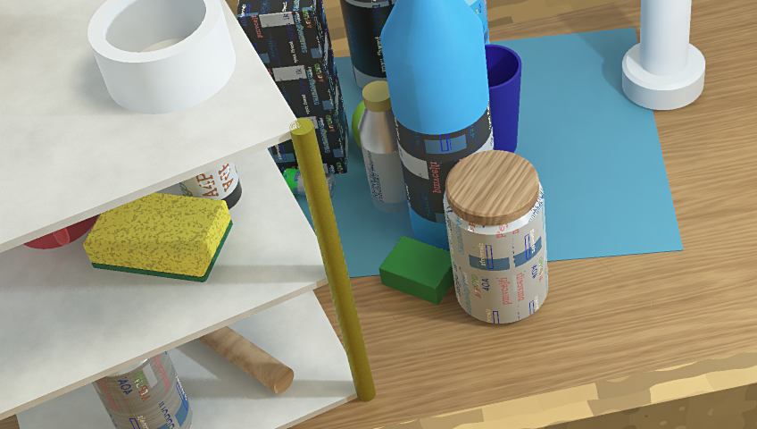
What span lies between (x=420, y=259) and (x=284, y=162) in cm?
20.5

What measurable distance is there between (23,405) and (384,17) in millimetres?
561

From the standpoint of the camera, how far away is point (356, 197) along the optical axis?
4.087 ft

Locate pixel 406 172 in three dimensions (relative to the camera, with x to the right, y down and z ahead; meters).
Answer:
(0.026, -0.039, 1.132)

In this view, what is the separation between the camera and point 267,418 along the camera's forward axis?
1.064 m

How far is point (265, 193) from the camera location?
3.384 feet

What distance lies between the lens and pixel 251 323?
44.92 inches

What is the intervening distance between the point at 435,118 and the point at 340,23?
1.690 metres

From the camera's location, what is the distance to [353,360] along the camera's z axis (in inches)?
40.48

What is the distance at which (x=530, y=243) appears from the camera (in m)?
1.040

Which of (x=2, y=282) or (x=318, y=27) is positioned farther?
(x=318, y=27)

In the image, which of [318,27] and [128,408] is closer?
[128,408]

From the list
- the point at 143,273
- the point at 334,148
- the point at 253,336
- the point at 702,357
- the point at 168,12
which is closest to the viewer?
the point at 168,12

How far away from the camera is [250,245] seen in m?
0.992

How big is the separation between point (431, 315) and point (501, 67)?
0.892 feet

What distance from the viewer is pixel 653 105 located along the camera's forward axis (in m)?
1.267

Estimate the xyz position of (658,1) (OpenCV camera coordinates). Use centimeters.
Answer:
(27.4, -20.8, 119.3)
